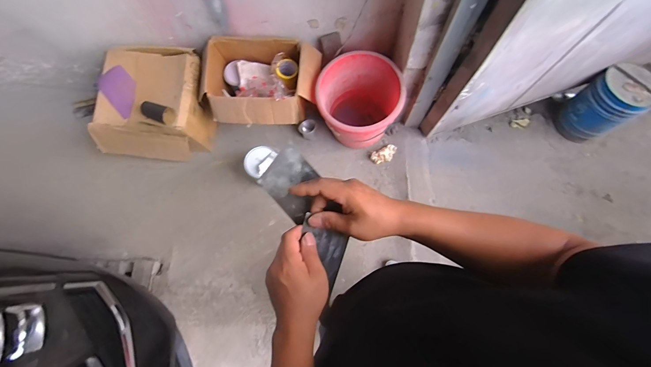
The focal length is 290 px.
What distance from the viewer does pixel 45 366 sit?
720 millimetres

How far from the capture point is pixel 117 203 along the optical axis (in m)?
1.460

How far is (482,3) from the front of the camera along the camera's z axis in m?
0.847

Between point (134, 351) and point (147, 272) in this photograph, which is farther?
point (147, 272)

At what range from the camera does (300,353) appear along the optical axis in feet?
1.096

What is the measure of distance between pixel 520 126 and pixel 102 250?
2.398 meters

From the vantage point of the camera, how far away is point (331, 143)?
4.949 ft

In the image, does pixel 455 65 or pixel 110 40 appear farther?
pixel 110 40

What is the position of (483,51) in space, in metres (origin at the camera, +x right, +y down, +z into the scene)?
(0.524, -0.439, 0.967)

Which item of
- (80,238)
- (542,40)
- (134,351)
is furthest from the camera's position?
(80,238)

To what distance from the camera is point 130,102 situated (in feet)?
4.251

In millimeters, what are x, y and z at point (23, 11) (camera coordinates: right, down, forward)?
(-1276, -724, 1230)

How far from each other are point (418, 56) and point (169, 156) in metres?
1.228

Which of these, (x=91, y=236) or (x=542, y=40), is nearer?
(x=542, y=40)

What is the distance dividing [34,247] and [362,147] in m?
1.610

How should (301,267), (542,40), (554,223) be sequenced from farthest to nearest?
(554,223)
(542,40)
(301,267)

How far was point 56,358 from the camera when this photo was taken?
2.454 feet

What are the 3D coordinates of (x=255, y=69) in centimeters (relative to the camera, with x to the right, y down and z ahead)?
(-33.6, -54.7, 140.1)

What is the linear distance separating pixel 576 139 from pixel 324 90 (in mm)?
1558

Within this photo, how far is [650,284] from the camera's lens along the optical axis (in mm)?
225

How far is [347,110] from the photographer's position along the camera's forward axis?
5.728 feet

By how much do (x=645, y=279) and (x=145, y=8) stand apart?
162.2 centimetres

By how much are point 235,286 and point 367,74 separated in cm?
119.2
